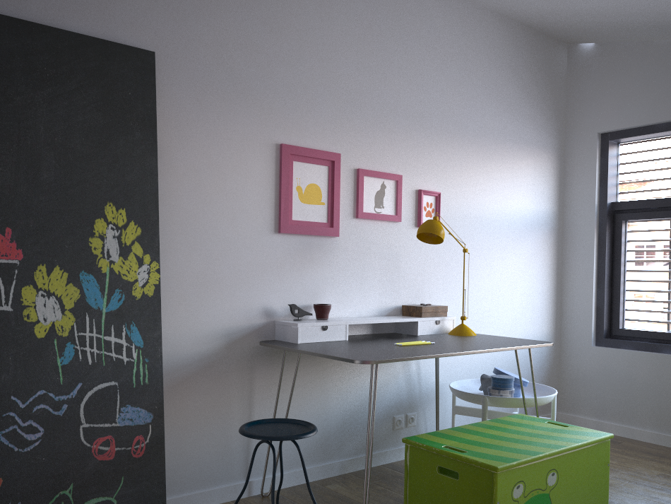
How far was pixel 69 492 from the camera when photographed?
7.48ft

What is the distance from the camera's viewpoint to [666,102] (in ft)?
13.6

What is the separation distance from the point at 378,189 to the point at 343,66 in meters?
0.69

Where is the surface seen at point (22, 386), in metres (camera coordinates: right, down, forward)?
(-1.12, 0.48, 2.23)

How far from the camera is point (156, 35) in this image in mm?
2743

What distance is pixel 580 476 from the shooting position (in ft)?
8.23

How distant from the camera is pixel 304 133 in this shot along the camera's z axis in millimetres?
3219

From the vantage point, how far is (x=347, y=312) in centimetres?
338

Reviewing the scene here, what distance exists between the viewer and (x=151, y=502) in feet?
8.07

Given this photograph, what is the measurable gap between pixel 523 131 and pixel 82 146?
3017 mm

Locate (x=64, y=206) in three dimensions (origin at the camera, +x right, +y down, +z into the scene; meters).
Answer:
(-1.03, -0.17, 2.39)

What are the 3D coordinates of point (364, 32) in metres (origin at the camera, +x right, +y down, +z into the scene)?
(0.16, -1.19, 3.49)

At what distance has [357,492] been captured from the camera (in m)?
3.06

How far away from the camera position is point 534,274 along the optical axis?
446 cm

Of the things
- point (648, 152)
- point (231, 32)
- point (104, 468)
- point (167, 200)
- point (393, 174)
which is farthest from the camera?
point (648, 152)

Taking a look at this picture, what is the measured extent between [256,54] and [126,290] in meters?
1.31

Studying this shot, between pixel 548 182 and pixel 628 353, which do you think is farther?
pixel 548 182

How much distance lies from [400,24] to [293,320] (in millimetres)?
1831

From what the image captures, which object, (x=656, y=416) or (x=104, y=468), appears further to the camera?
(x=656, y=416)

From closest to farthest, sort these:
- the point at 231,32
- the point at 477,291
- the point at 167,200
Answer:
the point at 167,200, the point at 231,32, the point at 477,291

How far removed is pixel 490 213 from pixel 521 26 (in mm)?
1334

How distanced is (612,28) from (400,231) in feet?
6.55
